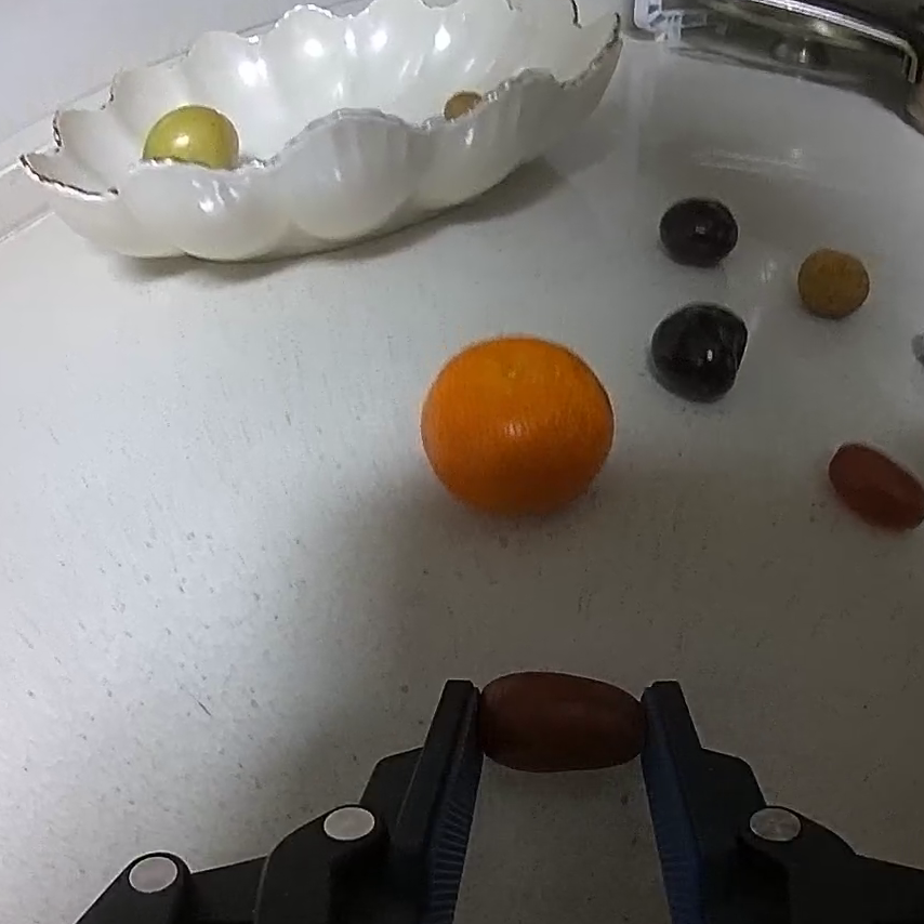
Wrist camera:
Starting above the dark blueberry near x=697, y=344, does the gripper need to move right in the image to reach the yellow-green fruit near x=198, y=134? No.
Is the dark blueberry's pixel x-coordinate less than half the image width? No.
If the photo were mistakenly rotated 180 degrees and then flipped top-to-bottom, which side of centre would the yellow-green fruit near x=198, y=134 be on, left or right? Right.
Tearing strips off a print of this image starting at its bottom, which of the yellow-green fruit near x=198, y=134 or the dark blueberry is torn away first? The dark blueberry.
